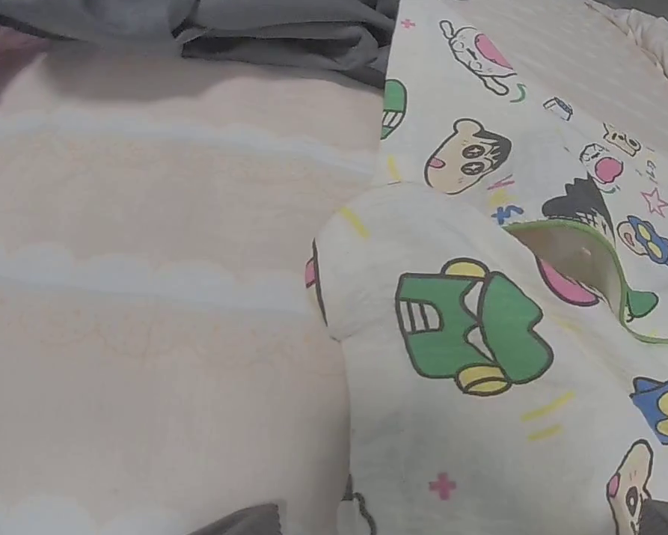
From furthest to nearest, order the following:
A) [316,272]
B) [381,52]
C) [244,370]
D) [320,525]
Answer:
[381,52], [316,272], [244,370], [320,525]

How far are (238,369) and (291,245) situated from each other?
0.049 meters

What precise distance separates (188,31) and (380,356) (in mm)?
162

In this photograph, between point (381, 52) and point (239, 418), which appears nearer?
point (239, 418)

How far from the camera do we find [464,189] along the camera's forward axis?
172 millimetres

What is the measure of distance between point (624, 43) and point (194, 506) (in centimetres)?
94.2

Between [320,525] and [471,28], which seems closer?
[320,525]

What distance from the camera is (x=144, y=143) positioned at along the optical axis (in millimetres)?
167

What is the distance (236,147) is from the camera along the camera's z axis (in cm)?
17.3

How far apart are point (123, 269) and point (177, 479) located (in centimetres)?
7.0

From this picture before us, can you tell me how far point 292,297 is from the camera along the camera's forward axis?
0.133 m

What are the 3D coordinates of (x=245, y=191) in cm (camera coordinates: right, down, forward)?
(-3.5, -3.0, 15.9)

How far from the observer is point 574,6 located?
0.691m

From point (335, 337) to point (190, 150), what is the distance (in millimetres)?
104

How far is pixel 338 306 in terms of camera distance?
0.126m

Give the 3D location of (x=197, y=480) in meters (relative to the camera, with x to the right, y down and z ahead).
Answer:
(-0.040, 0.055, 0.098)

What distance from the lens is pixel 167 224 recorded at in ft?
0.475

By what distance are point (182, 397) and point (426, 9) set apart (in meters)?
0.228

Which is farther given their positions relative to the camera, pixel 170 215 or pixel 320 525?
pixel 170 215

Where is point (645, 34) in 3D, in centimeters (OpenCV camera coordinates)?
(62.4, -55.1, 60.4)

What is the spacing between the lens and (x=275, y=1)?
0.567 ft

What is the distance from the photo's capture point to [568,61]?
0.382 meters

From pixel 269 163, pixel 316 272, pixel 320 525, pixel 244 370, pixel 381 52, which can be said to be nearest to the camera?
pixel 320 525
